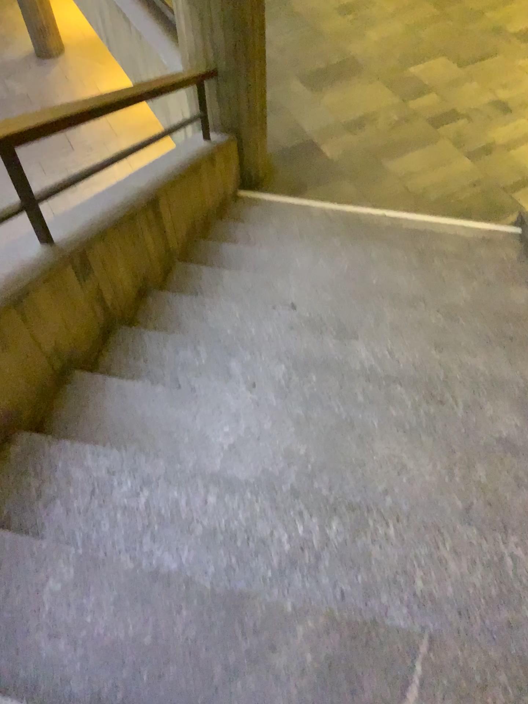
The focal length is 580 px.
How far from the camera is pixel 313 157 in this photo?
4621mm

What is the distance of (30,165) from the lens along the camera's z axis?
2223mm

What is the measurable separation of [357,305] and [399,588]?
160 centimetres

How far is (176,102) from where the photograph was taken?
12.1ft

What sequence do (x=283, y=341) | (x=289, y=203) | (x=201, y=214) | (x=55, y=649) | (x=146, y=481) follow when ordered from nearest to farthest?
(x=55, y=649) < (x=146, y=481) < (x=283, y=341) < (x=201, y=214) < (x=289, y=203)

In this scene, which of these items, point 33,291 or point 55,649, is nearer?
point 55,649

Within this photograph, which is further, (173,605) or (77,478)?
(77,478)

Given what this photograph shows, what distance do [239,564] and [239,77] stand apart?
10.2ft

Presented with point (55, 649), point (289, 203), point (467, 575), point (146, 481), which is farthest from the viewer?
point (289, 203)

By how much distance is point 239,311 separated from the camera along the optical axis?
8.84ft

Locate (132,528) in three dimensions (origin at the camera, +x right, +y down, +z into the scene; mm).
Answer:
(-356, 499, 1587)

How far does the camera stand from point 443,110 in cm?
492

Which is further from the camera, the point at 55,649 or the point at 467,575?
the point at 467,575

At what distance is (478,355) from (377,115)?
3110 mm

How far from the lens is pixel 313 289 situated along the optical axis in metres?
2.97

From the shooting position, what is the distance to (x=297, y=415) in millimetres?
2020

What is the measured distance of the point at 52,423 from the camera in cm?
193

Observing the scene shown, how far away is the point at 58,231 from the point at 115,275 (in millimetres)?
274

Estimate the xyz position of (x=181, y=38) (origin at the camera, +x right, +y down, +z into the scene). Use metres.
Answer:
(-0.48, -1.82, 3.47)

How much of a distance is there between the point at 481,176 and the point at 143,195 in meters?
2.94

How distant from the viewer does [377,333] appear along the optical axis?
8.61 feet

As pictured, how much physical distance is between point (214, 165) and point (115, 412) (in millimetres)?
2060

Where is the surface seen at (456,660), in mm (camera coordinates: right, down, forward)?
(424, 691, 1277)
